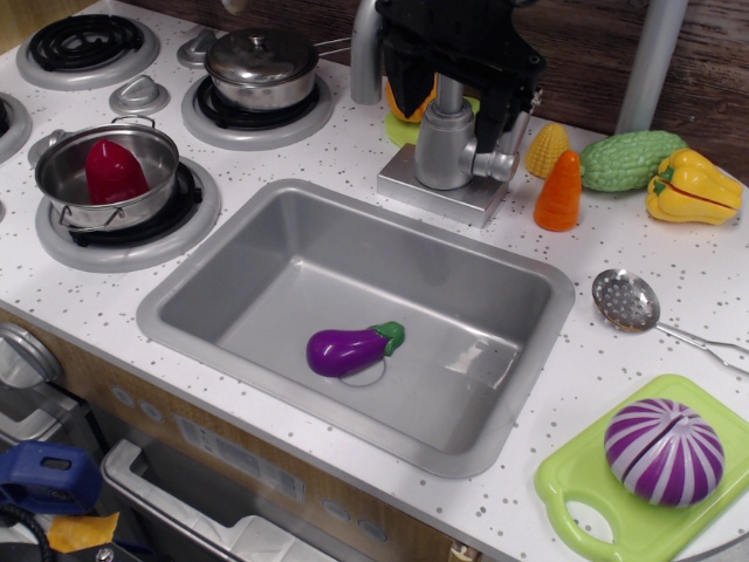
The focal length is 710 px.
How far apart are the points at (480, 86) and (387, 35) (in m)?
0.059
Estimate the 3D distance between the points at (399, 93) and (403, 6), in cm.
4.9
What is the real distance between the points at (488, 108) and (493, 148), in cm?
3.2
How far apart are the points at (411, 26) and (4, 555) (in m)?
0.303
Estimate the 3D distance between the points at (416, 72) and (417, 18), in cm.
4.3
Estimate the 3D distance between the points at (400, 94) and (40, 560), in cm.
29.3
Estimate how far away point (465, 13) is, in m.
0.339
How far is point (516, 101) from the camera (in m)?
0.370
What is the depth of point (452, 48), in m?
0.360
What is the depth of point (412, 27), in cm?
37.1
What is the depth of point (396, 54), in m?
0.388
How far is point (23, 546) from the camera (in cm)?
26.9
